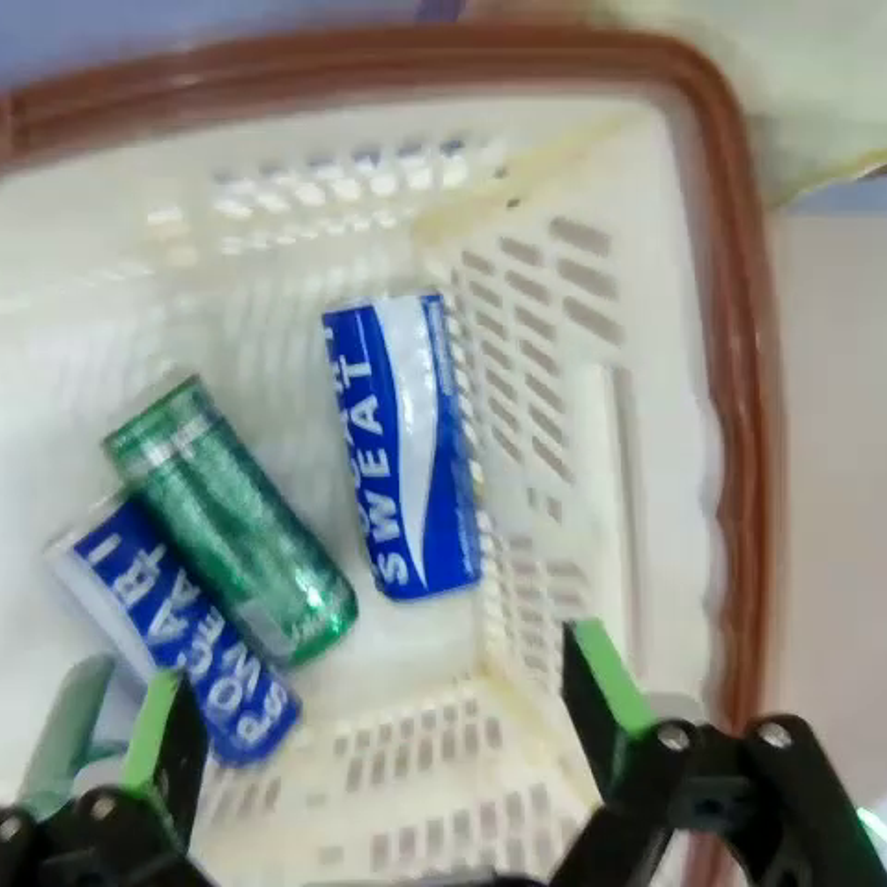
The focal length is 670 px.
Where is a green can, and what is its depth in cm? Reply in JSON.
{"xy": [239, 527], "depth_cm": 26.8}
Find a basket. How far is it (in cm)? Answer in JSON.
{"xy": [738, 353], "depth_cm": 12.2}
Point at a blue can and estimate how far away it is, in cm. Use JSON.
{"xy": [401, 446], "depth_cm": 26.8}
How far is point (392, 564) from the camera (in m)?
0.284
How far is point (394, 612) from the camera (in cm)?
33.2
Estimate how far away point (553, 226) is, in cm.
17.9
